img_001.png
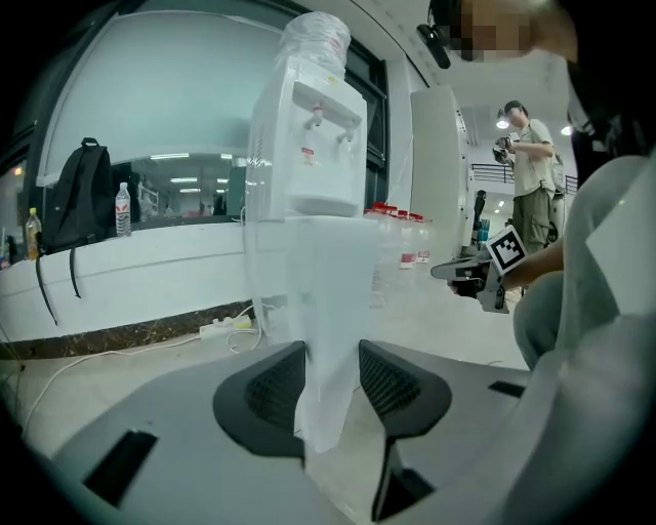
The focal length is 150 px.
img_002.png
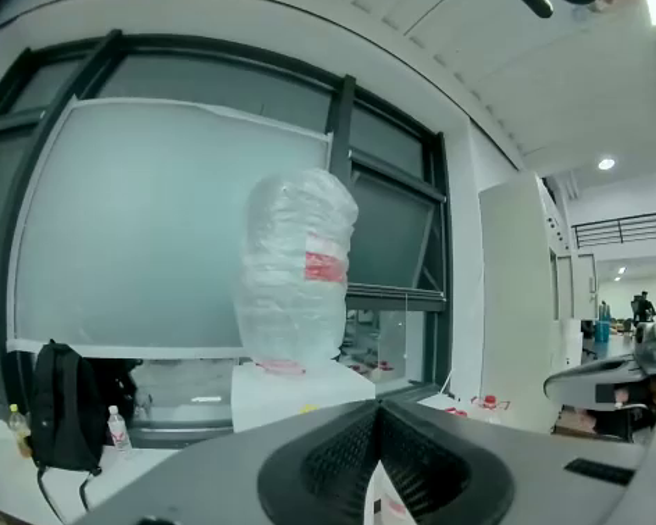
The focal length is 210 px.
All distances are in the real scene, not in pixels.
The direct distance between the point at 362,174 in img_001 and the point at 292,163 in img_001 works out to 22.9 cm.
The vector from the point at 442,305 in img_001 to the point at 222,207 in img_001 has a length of 132.4 cm.
